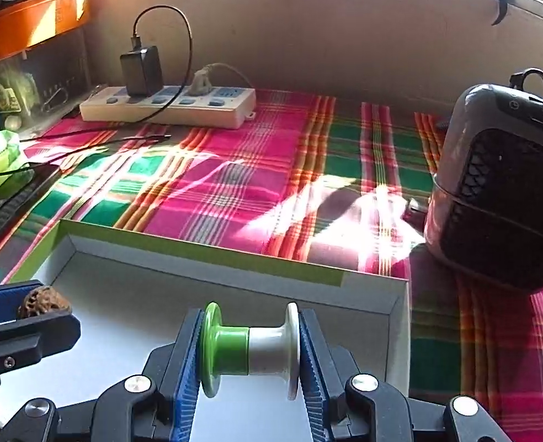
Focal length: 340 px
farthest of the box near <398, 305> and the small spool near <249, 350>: the box
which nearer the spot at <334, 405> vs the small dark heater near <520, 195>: the spot at <334, 405>
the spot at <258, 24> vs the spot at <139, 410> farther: the spot at <258, 24>
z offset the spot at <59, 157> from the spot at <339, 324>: 132 millimeters
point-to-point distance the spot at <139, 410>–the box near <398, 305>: 152 millimeters
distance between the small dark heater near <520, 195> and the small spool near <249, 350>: 174 millimeters
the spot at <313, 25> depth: 432 millimeters
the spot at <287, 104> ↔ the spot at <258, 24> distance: 146 millimeters
